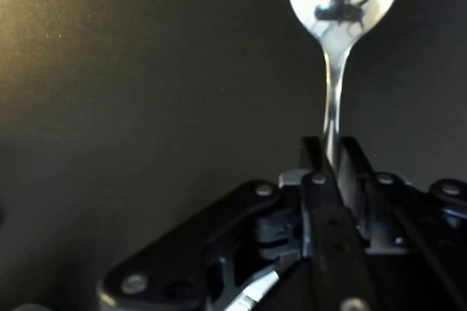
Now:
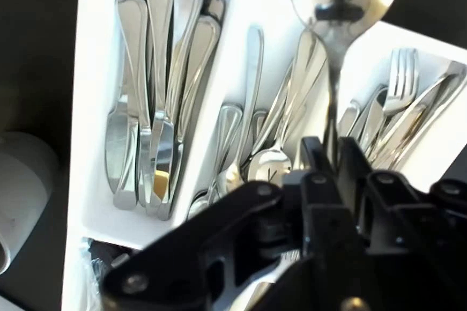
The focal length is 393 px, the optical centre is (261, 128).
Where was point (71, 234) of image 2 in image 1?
out of view
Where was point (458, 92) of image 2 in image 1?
out of view
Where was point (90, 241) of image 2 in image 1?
out of view
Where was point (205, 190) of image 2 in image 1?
out of view
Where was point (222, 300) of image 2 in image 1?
on the gripper
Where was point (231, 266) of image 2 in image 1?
on the gripper
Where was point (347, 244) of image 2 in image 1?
on the gripper
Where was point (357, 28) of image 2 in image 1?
moved
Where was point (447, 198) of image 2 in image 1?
on the gripper
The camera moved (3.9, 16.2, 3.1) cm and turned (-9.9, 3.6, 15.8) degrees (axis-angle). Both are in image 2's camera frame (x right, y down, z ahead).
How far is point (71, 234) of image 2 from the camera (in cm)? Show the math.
Match in image 1: out of view, so can't triangulate
Depth by eye ≈ 37.4 cm
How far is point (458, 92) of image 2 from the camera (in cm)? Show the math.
Match in image 1: out of view, so can't triangulate
Depth by eye ≈ 29.9 cm
